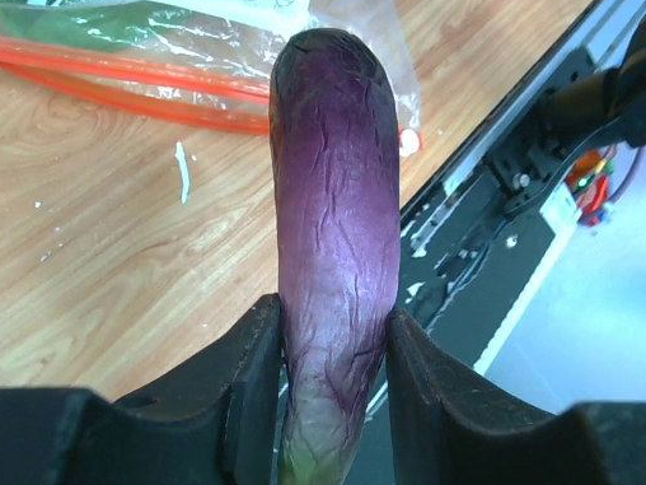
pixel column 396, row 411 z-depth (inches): 5
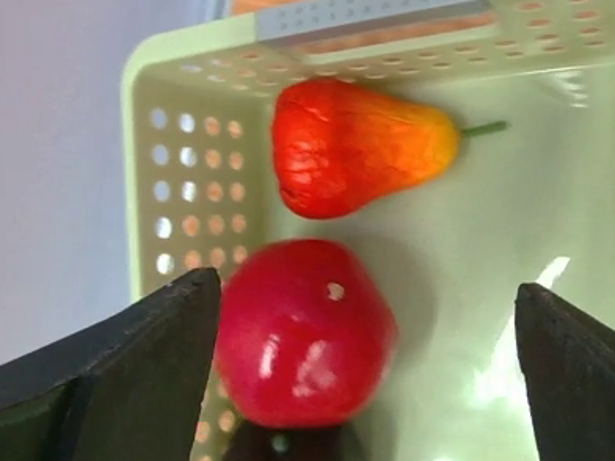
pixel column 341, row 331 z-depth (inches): 9
